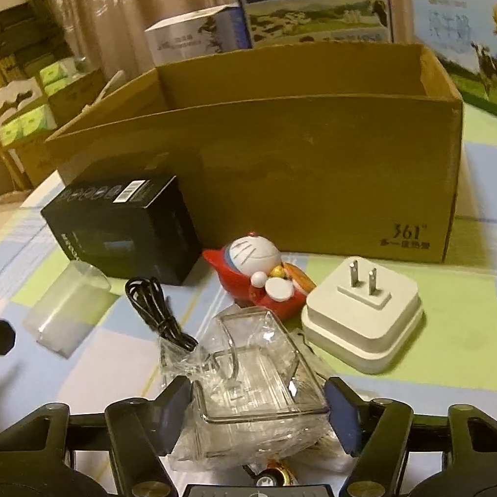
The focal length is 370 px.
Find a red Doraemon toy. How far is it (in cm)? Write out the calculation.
Pixel: (252, 270)
Endpoints: (226, 246), (297, 313)
Span in pixels = √((297 - 226)² + (313 - 246)²) = 98 px
Physical span ≈ 6.5 cm
Distance from the camera = focal length · physical span / span in pixels = 370 · 6.5 / 98 = 24.5 cm
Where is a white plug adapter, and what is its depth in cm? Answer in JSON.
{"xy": [363, 312], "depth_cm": 20.3}
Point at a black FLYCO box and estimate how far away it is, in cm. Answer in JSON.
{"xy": [129, 226], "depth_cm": 25.5}
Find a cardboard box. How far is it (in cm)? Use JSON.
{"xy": [317, 146], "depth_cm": 21.3}
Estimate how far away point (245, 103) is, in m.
0.203
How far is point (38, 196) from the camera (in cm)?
50.5
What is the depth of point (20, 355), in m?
0.268
